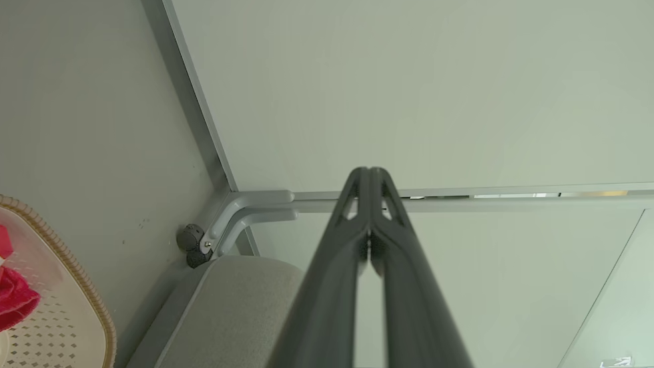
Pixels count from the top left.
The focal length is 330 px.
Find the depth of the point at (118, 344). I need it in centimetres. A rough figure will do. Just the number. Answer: 67
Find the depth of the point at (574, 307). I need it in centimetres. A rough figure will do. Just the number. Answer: 107
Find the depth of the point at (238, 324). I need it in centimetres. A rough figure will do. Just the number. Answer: 66
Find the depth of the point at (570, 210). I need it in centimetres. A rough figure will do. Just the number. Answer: 86
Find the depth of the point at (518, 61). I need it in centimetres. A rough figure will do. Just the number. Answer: 68
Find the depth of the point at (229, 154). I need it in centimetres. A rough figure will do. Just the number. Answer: 94
